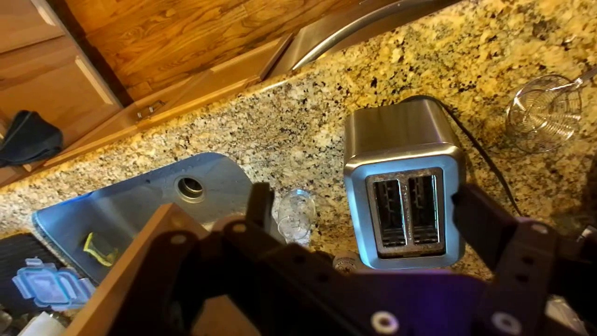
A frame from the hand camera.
Going straight from point (380, 298) to the granite bench at pixel (298, 125) covers 675 mm.
The z-distance from the camera to the granite bench at pixel (298, 125) is 741 mm.
Of point (381, 288) and point (16, 125), nearest the camera position is point (381, 288).
The camera sees point (142, 79) at a depth of 1838 mm.
When point (200, 194) and point (380, 298) are compared by camera distance, the farther is point (200, 194).
